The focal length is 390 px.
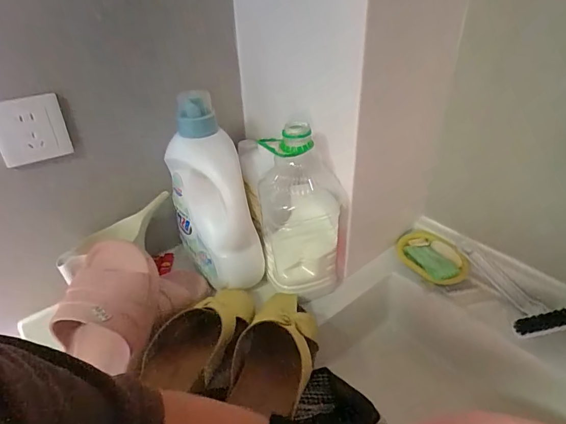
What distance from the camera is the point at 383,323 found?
701mm

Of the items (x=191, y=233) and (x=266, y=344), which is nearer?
(x=266, y=344)

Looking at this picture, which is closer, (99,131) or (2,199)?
(2,199)

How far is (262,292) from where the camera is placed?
0.673 m

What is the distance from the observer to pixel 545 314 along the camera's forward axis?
578 mm

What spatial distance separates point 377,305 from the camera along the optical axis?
697 mm

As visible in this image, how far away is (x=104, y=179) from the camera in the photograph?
73.9 centimetres

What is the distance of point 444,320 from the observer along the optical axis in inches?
26.32

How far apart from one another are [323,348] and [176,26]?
58.5cm

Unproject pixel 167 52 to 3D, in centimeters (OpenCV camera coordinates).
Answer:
(-13.5, -18.7, 45.4)

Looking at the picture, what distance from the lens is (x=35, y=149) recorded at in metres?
0.529

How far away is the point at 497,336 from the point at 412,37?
48.9 cm

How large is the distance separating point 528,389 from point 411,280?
0.235 meters

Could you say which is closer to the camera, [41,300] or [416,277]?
[41,300]

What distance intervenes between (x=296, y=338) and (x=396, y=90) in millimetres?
461

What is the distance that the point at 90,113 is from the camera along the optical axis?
23.71 inches

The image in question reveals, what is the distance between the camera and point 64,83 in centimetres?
53.8

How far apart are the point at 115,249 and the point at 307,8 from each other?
0.410m

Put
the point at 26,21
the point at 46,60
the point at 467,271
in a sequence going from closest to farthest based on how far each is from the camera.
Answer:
the point at 26,21, the point at 46,60, the point at 467,271

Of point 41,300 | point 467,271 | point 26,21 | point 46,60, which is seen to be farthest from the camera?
point 467,271

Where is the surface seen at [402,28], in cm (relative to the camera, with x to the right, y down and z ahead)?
(17.0, -26.1, 55.0)

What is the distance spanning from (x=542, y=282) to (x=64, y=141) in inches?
29.65

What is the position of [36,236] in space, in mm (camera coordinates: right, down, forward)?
(-361, 35, 569)
